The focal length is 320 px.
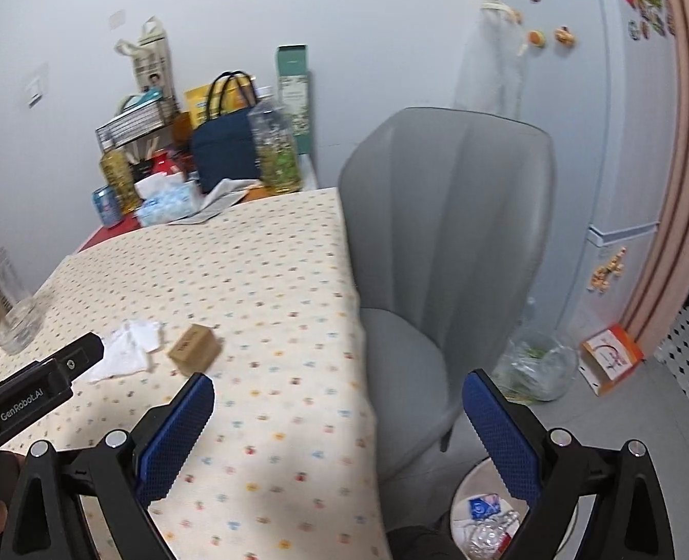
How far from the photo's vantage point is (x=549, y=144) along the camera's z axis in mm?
371

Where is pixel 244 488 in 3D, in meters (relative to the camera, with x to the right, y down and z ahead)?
(-0.071, 0.151, 0.184)

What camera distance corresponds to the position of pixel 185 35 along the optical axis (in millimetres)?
690

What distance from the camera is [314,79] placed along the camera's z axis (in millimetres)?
862

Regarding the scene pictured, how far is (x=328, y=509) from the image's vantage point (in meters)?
0.170

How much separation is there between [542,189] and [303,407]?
15.72 inches

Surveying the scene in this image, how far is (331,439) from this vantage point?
8.51 inches

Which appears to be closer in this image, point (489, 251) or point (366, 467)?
point (366, 467)

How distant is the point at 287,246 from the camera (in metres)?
0.456

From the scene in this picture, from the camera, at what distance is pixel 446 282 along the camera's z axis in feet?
1.935

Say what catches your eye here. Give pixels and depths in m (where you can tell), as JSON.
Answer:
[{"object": "trash bin", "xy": [491, 521], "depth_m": 0.496}, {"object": "grey chair", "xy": [445, 249], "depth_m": 0.582}, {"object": "fridge", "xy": [593, 111]}]

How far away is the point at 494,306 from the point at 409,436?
0.264m

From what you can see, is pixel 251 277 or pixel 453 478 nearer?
pixel 251 277

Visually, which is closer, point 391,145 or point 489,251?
point 489,251

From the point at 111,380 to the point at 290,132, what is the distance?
0.543 m

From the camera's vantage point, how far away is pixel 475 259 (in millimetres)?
504

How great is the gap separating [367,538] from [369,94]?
1091 millimetres

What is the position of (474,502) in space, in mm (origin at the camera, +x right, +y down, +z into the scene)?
(306, 513, 550)
